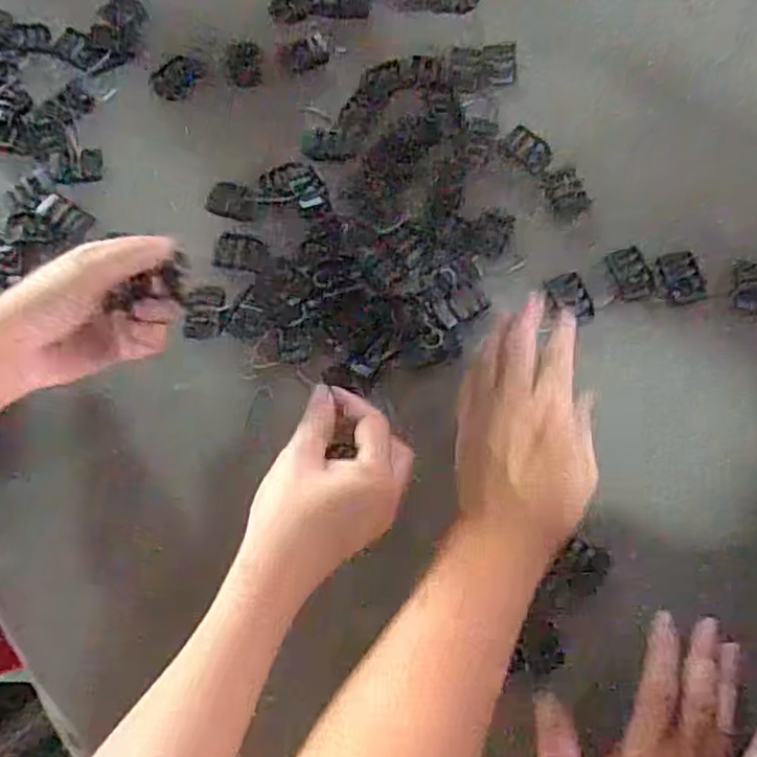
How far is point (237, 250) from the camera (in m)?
0.508
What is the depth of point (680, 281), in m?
0.489
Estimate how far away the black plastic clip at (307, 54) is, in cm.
55.7
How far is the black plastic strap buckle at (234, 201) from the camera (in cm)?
52.2
